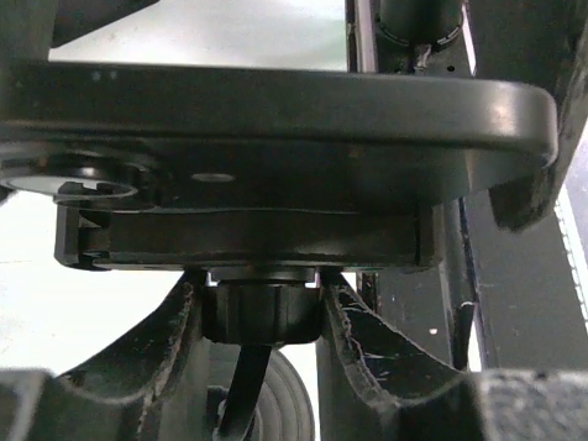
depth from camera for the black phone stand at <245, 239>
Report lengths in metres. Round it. Roughly 0.10 metres.
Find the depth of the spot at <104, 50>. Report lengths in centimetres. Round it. The camera is 46 centimetres from the spot at <104, 50>.
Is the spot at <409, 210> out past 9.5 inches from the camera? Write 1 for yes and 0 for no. 0
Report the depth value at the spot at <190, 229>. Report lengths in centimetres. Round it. The depth is 10 centimetres.
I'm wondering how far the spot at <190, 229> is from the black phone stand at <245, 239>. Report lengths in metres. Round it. Looks like 0.01 metres.
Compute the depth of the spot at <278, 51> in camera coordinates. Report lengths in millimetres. It's about 442 millimetres away.
